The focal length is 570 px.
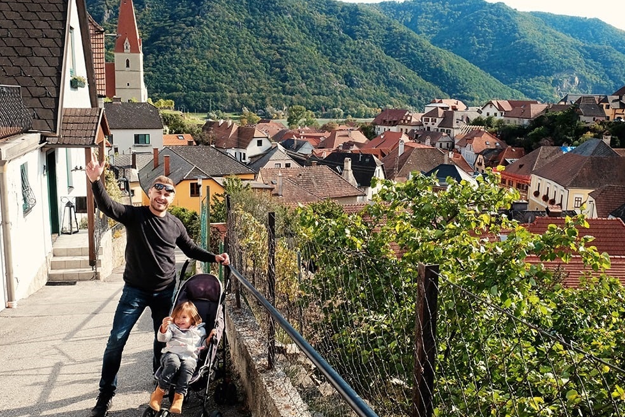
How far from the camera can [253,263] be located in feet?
18.9

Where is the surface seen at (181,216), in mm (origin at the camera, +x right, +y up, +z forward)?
(-6528, -382, 28484)

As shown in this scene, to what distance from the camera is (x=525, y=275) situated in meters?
5.78

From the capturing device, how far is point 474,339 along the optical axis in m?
5.24

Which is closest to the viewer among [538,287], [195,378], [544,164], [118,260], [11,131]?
[195,378]

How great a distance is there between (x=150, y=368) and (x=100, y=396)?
1.10 metres

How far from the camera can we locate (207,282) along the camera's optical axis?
4.55 metres

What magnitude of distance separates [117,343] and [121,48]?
7782 cm

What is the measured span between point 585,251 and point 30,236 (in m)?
8.05

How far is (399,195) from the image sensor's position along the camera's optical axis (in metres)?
8.30

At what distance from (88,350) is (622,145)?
77.7 m

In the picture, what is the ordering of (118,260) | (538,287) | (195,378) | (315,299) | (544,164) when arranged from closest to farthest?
(195,378), (315,299), (538,287), (118,260), (544,164)

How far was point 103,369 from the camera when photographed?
4.31 metres

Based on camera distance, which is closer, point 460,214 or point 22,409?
point 22,409

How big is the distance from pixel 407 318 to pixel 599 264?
2.47 m

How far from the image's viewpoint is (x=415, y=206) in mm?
8291

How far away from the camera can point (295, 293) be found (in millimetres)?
6156

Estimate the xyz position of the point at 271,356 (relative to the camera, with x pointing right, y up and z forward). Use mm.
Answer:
(-315, -1123, 4359)

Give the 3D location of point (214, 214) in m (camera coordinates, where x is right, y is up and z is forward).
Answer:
(-4.36, -0.28, 25.35)

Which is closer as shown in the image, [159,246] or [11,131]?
[159,246]

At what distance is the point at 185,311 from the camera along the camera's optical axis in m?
4.22

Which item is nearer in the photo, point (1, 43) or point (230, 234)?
point (230, 234)

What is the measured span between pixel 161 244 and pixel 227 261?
1.81 ft
